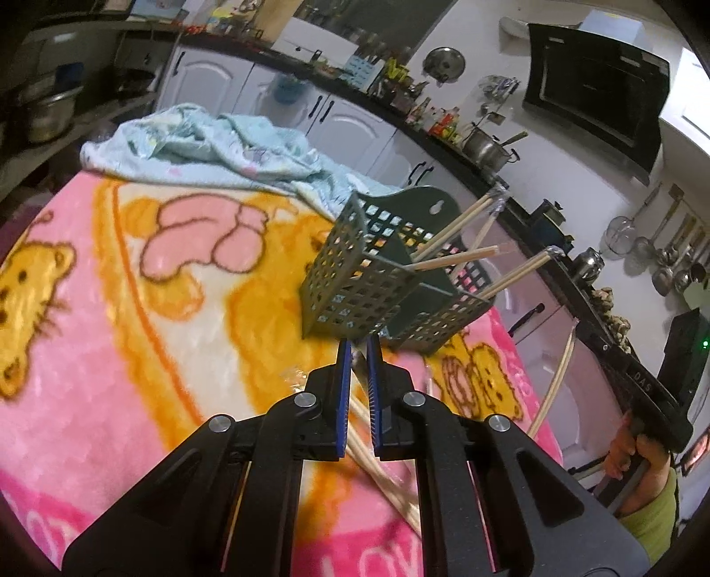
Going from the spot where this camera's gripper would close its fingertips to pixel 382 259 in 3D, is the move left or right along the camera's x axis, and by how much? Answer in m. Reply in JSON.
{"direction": "right", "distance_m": 0.021}

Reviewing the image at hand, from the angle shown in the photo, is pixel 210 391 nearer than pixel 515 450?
No

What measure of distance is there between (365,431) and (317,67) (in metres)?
1.753

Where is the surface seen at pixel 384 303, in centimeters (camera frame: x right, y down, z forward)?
(2.7, 1.8, 24.2)

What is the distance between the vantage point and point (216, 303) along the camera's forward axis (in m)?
0.223

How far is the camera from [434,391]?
11.49 inches

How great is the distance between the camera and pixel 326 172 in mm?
477

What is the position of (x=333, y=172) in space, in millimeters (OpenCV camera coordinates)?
(-40, -208, 486)

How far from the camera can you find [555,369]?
1.547ft

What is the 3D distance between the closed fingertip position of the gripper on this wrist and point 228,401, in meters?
0.114

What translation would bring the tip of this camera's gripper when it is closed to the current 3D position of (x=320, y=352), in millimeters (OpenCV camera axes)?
(-32, 30, 120)

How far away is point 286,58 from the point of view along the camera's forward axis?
1.184 metres

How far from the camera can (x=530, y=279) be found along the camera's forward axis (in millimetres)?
584

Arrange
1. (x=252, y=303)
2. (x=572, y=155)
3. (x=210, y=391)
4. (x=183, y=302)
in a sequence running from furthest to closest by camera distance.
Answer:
1. (x=572, y=155)
2. (x=252, y=303)
3. (x=183, y=302)
4. (x=210, y=391)

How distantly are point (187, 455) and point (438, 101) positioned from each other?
219.5cm

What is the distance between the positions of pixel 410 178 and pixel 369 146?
399 millimetres

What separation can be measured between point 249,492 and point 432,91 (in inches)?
85.85

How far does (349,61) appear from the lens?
53.68 inches

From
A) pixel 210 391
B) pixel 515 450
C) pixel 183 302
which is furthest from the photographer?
pixel 183 302

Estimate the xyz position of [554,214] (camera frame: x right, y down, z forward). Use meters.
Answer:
(0.842, -0.289, 0.905)

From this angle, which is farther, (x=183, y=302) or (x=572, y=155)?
(x=572, y=155)

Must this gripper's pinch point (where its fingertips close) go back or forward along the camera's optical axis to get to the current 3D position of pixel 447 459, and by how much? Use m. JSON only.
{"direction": "back", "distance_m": 0.077}

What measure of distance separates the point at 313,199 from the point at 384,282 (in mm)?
256

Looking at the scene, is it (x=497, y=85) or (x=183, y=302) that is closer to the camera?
(x=183, y=302)

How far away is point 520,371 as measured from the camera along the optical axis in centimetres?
44.2

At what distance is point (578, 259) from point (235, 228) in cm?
99.2

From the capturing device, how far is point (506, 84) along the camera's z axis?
1.280 meters
